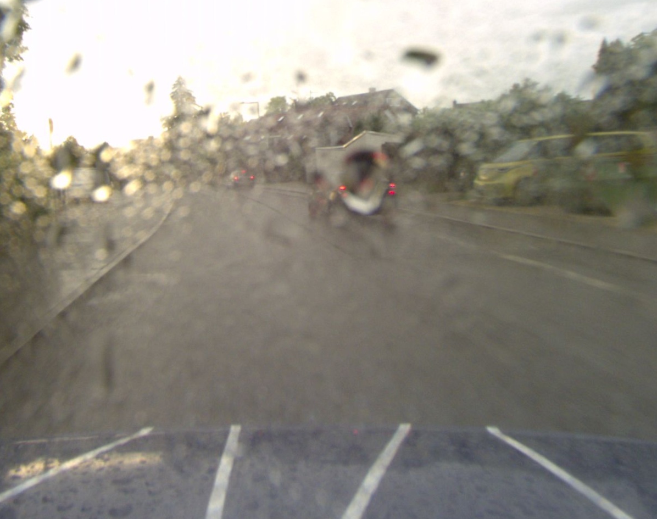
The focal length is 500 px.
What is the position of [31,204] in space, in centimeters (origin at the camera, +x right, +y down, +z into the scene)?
(-697, -121, 1057)

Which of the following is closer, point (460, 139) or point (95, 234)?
point (95, 234)

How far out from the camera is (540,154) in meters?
12.7

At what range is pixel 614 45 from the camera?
19011mm

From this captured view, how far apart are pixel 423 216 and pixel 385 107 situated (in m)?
44.3

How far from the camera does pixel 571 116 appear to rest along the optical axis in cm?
1787

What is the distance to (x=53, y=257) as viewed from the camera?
343 inches

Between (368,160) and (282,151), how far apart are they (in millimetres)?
35708

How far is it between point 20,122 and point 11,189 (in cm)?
5585

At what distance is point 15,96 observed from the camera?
35.6m

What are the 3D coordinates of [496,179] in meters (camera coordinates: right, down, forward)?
(4.40, -2.28, 14.57)

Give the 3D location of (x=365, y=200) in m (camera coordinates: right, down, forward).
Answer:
(0.72, -1.38, 11.74)

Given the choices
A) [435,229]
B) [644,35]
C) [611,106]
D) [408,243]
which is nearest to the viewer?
[408,243]

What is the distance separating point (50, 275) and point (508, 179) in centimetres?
1164

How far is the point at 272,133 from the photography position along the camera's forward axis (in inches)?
2386

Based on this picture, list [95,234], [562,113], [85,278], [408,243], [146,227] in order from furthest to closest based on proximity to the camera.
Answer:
[562,113] → [146,227] → [95,234] → [408,243] → [85,278]

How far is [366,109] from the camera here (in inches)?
2107

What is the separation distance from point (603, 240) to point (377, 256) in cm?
374

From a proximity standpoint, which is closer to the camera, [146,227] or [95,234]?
[95,234]

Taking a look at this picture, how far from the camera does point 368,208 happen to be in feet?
38.2

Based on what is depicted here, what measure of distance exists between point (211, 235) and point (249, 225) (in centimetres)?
145

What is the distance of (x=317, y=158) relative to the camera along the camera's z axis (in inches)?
1502
